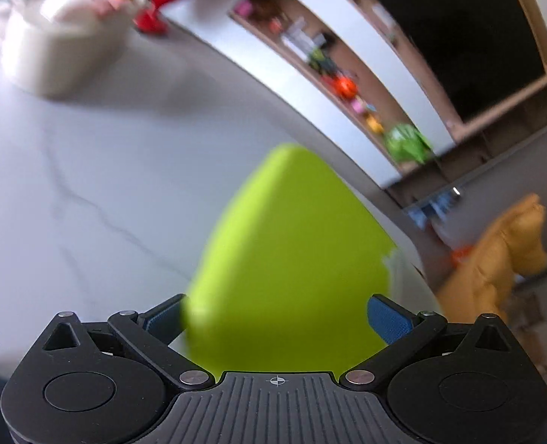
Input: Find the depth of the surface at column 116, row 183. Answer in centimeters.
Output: 29 centimeters
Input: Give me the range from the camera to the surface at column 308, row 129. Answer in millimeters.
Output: 1793 millimeters
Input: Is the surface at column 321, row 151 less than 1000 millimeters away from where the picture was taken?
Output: no
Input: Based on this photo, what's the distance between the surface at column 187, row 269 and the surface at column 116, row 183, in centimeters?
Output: 13 centimeters
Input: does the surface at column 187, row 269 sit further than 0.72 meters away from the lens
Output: no
